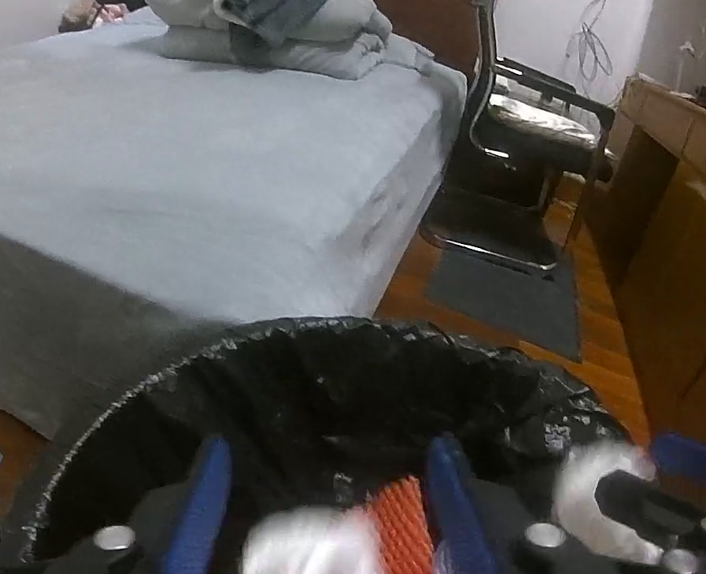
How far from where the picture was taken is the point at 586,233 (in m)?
2.04

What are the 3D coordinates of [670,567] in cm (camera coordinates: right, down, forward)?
(5.9, 4.9, 6.2)

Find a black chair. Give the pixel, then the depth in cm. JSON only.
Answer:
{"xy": [526, 130], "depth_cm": 135.0}

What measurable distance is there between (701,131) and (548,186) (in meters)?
0.78

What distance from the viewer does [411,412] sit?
0.33 m

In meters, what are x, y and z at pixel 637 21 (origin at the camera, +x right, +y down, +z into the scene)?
(1.355, -1.273, 1.737)

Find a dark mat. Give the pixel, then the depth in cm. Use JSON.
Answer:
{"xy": [510, 295], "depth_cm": 141.2}

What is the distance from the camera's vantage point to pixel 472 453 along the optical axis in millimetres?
299

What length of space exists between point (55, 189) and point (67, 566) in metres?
0.59

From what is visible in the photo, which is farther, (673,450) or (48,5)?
(48,5)

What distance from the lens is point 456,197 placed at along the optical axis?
6.246 feet

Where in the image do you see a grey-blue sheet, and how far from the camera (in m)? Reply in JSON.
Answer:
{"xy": [140, 177], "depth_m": 0.563}

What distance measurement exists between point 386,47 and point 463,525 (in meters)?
1.93

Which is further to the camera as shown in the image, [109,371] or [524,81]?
[524,81]

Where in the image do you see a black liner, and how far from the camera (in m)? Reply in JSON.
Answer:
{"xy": [329, 358], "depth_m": 0.309}

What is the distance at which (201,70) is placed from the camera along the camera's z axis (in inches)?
47.64

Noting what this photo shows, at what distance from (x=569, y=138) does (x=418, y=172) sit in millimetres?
557

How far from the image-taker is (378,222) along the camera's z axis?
853mm

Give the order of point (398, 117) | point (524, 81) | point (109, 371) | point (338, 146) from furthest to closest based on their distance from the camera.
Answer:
1. point (524, 81)
2. point (398, 117)
3. point (338, 146)
4. point (109, 371)

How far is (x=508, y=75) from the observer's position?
1279mm

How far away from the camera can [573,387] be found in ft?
0.90
